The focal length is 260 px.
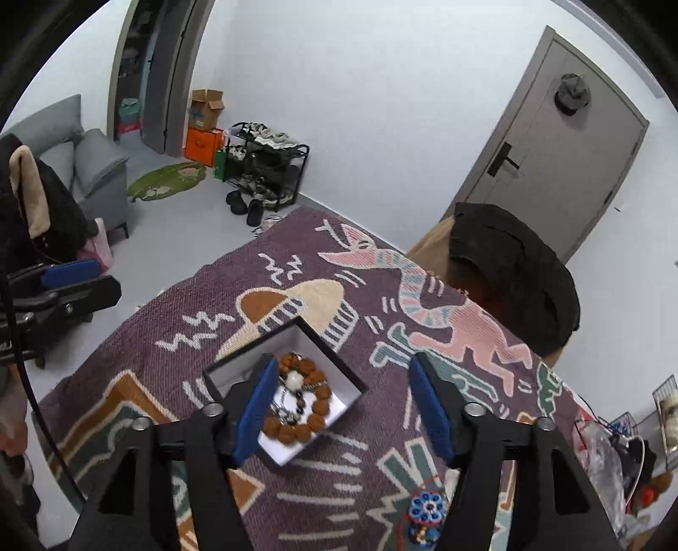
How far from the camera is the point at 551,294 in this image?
50.9 cm

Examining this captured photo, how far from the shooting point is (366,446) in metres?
0.248

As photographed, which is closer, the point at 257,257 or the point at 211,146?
the point at 257,257

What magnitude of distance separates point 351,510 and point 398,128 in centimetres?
170.3

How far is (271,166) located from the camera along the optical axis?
1.626 m

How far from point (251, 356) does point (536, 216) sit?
170.5cm

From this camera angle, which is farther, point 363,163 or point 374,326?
point 363,163

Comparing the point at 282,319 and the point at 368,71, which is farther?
the point at 368,71

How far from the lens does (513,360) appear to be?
1.337 ft

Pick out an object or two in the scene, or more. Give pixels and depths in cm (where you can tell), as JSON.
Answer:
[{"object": "blue beaded ornament", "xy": [426, 507], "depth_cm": 19.4}, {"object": "plastic bag", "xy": [606, 449]}, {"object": "chair", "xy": [509, 263], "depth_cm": 55.1}, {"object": "patterned purple table cloth", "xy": [212, 297], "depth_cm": 30.0}, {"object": "black jewelry box", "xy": [293, 386], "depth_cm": 24.7}, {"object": "brown bead bracelet", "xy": [316, 418]}]

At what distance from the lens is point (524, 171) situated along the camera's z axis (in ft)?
3.709

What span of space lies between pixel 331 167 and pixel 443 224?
4.231ft

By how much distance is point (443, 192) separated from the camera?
145.5 cm

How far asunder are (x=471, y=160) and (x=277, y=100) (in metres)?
1.418

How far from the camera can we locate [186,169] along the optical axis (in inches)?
72.10

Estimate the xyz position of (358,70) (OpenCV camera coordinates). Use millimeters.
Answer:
(98, -1385, 1194)

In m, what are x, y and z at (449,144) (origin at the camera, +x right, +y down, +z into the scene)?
(0.627, -0.869, 1.270)

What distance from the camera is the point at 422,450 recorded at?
0.259 metres
